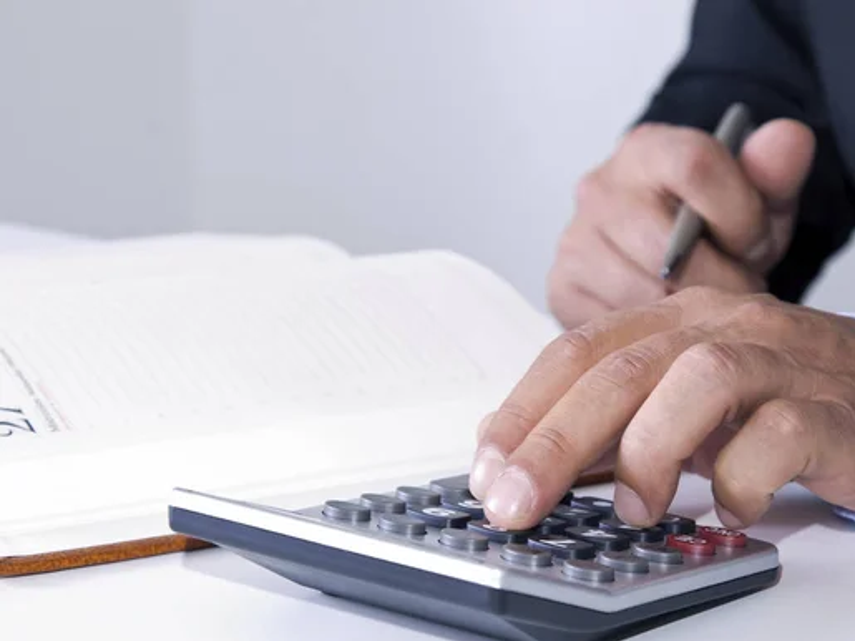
Is the pen @ (689, 216) or the calculator keypad the nearer one? Tell me briefly.
=> It looks like the calculator keypad is nearer.
need distance point (236, 316) to the calculator @ (488, 560)
Report lengths in centimeters. Tell me briefly.
=> Looks like 22.5 centimetres.
What is the depth value of the calculator? Report lengths in centimeters. Tell me briefly.
=> It's roughly 55.3 centimetres from the lens.
Find the real distance, not the image one, between the calculator black casing @ (449, 590) and the calculator silver faceplate @ (490, 558). Report lengths in centimeters. Tell me briefly.
=> The distance is about 2.6 centimetres.
What's the camera depth reading for point (0, 490)? Report lengths in centimeters. Tell me briefly.
=> Approximately 62.2 centimetres.
Identify the one closer to the camera: the calculator black casing or point (236, 316). Tell me briefly.
=> The calculator black casing, it seems.
